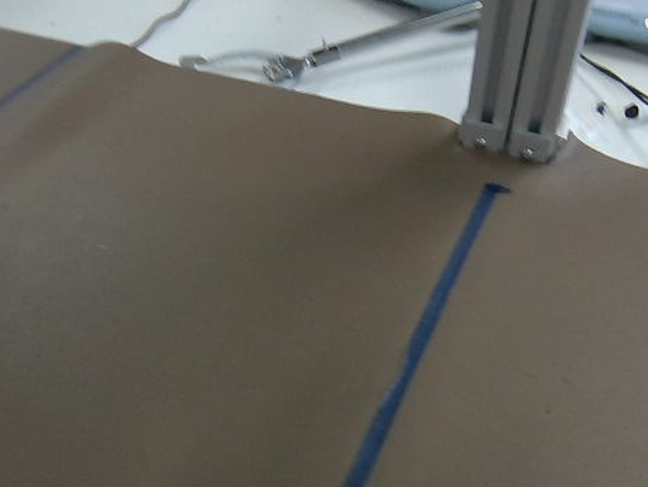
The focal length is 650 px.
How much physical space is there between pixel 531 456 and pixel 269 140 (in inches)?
11.60

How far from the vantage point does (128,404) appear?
0.338 m

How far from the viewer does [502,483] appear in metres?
0.293

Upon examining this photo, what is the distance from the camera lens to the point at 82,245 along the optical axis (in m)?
0.426

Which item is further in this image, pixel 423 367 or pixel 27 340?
pixel 27 340

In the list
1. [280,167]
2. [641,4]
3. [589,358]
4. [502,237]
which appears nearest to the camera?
[589,358]

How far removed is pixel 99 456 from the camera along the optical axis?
0.317m

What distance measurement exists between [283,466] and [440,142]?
0.266m

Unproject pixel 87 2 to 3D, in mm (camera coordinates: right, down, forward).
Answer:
(-322, -328, 923)

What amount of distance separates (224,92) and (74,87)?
0.422ft

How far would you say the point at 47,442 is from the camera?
0.325 metres

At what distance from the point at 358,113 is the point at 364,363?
0.231 meters

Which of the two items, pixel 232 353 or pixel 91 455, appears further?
pixel 232 353

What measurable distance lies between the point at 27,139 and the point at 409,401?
1.195ft

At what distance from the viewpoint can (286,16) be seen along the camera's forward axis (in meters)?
0.862

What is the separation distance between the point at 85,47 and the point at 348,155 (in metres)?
0.290

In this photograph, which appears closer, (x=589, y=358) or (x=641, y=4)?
(x=589, y=358)

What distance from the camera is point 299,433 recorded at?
31.9 cm

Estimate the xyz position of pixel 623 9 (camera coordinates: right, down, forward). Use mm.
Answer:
(346, -270, 755)

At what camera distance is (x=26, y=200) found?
0.461 metres

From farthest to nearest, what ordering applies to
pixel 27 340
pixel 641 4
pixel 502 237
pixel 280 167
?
pixel 641 4 > pixel 280 167 > pixel 502 237 > pixel 27 340

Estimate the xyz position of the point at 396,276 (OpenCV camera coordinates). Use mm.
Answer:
(44, 20, 388)

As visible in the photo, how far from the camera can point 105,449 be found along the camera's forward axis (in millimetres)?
320
